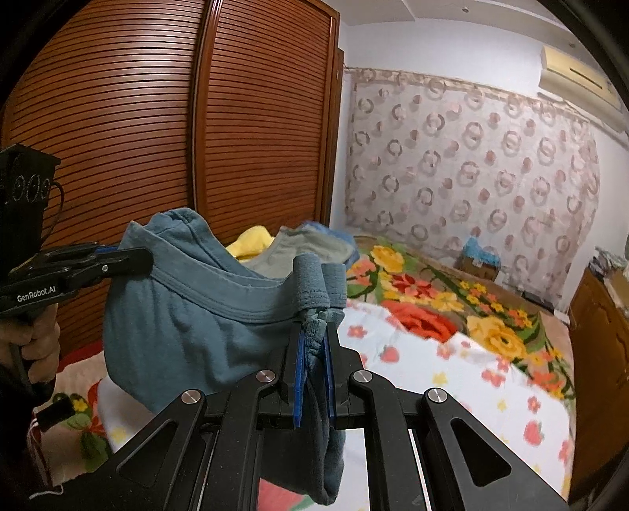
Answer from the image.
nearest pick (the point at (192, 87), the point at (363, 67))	the point at (192, 87)
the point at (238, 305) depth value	15.8 cm
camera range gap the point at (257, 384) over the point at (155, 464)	2.7 cm
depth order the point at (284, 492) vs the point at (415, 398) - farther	the point at (284, 492)
